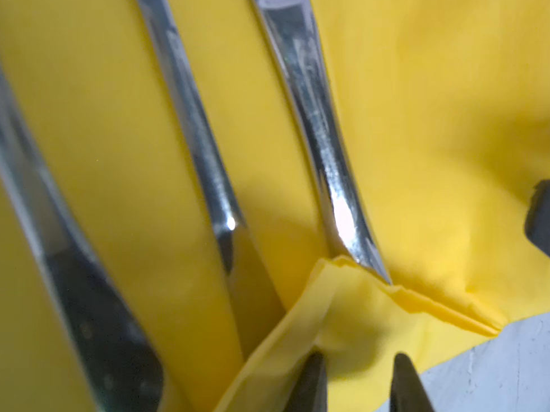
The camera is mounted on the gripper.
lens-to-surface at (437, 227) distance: 11 cm
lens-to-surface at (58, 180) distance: 7 cm
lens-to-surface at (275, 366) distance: 9 cm
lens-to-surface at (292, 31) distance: 8 cm
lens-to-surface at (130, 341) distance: 8 cm
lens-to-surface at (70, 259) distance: 7 cm
